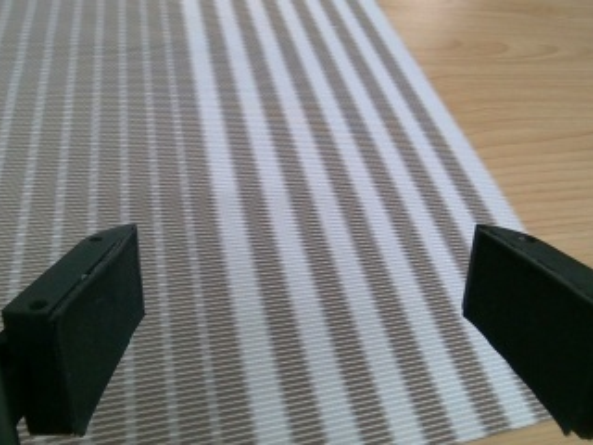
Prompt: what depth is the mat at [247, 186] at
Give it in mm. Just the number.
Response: 182

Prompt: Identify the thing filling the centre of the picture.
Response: It is a striped woven placemat.

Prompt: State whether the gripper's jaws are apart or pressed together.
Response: apart

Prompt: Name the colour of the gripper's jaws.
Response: black

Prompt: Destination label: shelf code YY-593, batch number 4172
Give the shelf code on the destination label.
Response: YY-593

